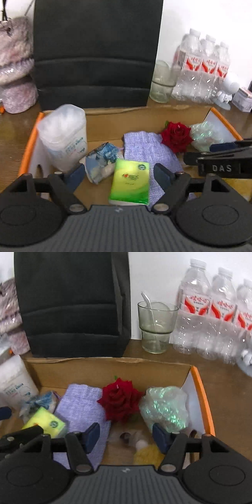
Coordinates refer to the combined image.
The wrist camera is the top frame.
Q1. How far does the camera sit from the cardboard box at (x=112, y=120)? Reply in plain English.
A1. 23.7 cm from the camera.

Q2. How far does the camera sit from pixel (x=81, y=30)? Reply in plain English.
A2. 21.9 cm from the camera.

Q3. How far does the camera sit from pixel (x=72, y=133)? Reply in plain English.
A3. 17.4 cm from the camera.

